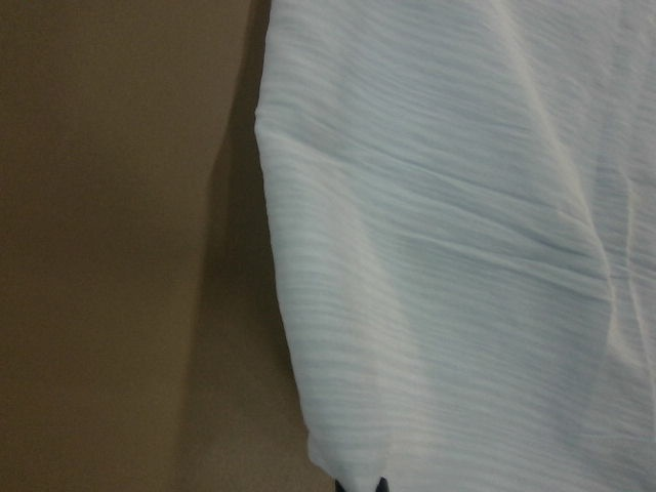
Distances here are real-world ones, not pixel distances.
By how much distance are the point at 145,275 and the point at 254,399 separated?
0.064m

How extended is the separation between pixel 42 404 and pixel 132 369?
0.033 meters

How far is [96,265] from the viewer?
17.6 cm

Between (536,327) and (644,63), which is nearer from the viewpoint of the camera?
(536,327)

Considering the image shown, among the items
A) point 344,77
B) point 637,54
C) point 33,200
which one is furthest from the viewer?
point 637,54

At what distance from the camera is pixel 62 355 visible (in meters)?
0.173

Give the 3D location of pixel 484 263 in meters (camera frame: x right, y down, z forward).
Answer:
(0.067, 0.006, 0.206)

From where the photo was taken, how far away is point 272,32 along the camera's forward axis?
18.6 cm

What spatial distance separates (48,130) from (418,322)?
15.8 centimetres

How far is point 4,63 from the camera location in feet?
0.547

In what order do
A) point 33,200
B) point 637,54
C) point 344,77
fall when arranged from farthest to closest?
1. point 637,54
2. point 344,77
3. point 33,200

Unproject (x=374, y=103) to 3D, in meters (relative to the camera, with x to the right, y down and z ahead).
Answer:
(0.019, -0.060, 0.197)

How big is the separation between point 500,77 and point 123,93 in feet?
0.520

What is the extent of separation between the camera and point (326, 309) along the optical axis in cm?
15.8

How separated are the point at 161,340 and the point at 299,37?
0.426 feet

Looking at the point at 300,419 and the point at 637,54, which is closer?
the point at 300,419

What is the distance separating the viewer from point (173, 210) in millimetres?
182

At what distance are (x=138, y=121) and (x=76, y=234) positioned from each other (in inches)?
1.87

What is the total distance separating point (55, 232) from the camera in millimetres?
172

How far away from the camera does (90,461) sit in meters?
0.175

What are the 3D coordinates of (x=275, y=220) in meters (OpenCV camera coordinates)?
(-0.019, -0.010, 0.167)

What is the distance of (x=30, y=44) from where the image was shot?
169 mm

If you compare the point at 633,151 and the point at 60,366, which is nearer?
the point at 60,366
